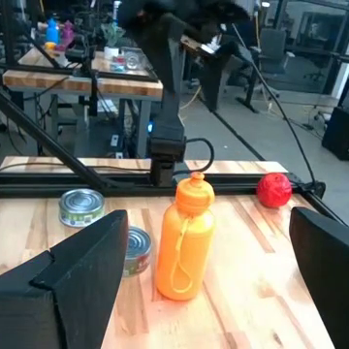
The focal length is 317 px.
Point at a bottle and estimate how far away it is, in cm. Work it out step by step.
Position in the image: (187, 238)
Edge pixels: (161, 228), (213, 237)
Apparent span = √((213 − 161)² + (237 − 228)²) = 53 px
Real span ≈ 7.2 cm
Distance = focal length × real span / apparent span = 317 × 7.2 / 53 = 43.1 cm
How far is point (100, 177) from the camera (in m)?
0.673
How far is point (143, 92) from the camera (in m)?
1.601
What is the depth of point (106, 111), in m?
2.686
